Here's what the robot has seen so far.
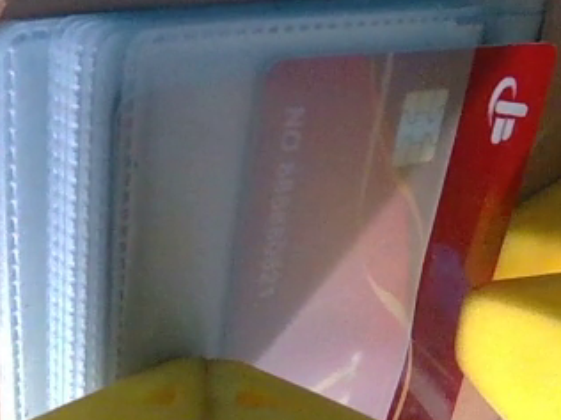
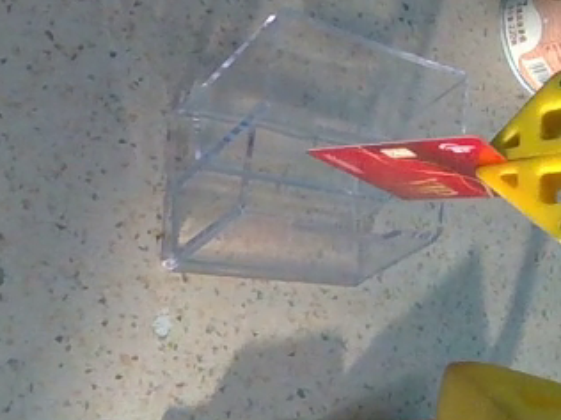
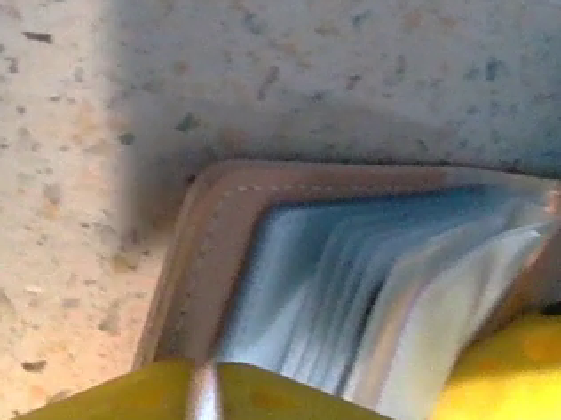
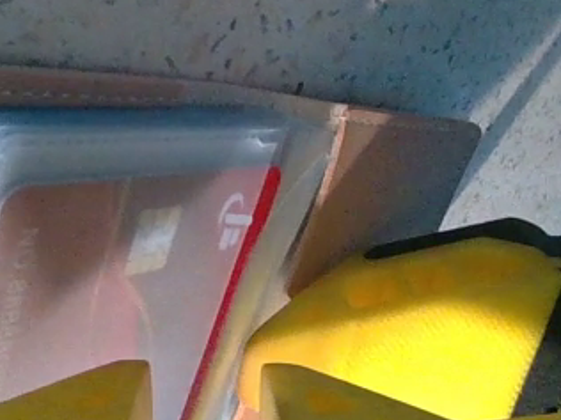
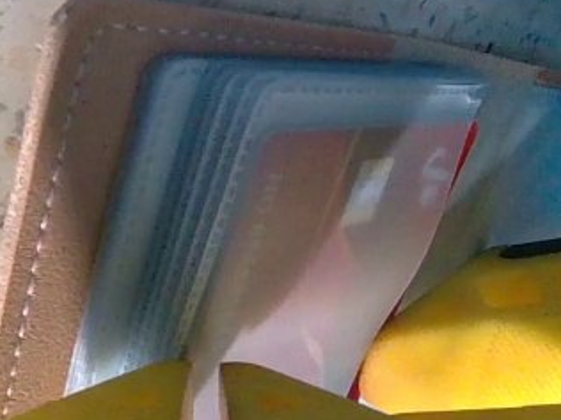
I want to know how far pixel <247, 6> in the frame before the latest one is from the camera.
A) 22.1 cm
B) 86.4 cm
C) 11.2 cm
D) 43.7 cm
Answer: C
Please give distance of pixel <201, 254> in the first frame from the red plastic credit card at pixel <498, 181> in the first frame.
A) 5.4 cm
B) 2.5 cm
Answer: A
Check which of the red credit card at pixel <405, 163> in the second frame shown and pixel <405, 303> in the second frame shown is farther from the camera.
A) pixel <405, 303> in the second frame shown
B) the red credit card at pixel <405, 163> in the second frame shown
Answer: A
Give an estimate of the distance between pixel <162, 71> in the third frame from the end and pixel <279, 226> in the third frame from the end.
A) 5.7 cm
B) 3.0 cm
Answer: B
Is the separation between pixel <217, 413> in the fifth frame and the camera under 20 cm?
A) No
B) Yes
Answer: B
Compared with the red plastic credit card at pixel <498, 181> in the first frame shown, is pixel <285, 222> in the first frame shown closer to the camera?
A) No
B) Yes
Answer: B
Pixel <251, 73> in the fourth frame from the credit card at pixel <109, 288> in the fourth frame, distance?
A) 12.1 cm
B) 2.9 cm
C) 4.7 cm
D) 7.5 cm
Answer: C
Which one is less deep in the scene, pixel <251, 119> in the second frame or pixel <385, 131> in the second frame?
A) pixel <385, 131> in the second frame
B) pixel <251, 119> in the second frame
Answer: B
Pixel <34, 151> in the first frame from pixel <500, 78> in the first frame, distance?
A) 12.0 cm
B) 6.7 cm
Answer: B
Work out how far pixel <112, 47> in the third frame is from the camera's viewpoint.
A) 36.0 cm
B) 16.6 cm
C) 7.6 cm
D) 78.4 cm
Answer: C
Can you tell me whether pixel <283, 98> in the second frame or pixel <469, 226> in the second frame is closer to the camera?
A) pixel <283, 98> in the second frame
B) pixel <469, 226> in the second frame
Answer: A
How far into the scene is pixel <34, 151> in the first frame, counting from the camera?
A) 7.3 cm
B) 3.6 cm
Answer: A
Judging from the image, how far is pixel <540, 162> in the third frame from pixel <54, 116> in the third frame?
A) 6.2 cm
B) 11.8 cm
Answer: B
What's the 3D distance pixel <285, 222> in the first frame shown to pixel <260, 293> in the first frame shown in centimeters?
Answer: 1.0 cm.
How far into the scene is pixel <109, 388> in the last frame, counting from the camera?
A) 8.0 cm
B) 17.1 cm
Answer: A
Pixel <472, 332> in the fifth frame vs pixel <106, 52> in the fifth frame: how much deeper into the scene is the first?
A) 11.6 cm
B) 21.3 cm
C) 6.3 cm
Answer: C
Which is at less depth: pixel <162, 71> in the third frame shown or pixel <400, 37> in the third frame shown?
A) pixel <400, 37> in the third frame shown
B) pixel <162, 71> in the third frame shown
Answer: B
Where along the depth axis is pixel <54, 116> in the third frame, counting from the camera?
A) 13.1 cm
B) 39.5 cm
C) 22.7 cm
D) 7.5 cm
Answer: D
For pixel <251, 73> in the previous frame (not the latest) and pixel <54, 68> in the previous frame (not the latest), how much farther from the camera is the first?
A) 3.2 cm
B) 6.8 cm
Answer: A
